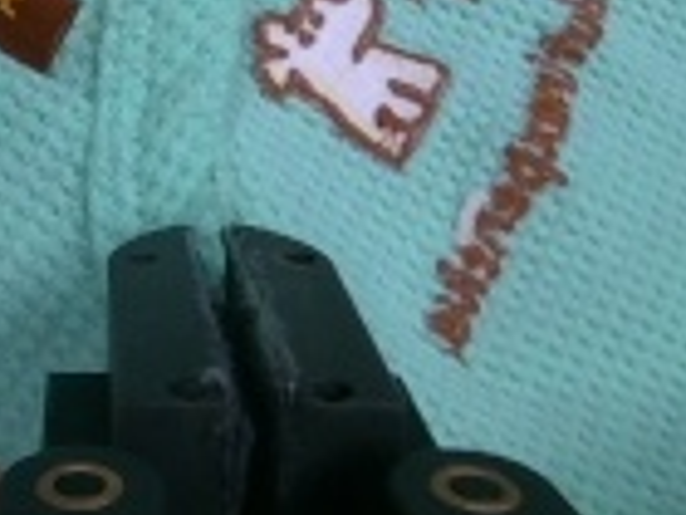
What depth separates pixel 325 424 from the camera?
7.6 cm

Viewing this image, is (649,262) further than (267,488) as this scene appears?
Yes

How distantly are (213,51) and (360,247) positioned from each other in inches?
0.93

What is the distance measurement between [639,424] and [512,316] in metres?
0.016

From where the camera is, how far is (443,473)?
0.244 feet

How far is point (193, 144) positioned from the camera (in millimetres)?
100

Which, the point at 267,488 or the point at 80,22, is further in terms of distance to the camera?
the point at 80,22

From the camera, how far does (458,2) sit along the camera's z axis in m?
0.123

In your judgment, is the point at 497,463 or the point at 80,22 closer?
the point at 497,463

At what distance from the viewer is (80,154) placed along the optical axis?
0.097m

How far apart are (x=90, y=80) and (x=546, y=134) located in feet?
0.163

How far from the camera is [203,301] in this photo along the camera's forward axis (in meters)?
0.087

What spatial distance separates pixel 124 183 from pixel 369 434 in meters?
0.035

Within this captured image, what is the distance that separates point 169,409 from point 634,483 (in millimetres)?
53

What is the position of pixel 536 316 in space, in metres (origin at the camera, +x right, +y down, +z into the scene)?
(0.018, 0.006, 0.110)

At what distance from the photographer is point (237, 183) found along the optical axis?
10.2 centimetres

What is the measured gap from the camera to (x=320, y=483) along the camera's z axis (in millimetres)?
77

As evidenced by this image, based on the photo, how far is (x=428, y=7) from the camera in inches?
4.77

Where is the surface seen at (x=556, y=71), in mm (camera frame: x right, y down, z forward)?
(22, -20, 124)

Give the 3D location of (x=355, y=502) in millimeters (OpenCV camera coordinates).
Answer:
(1, 17, 78)
